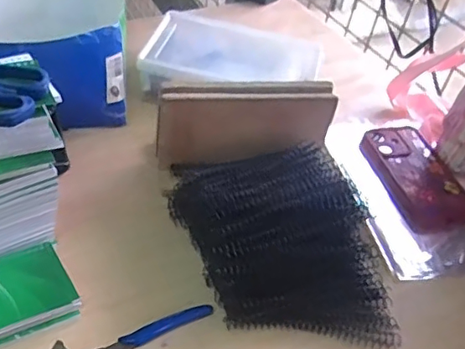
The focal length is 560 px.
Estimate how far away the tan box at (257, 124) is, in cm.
66.6
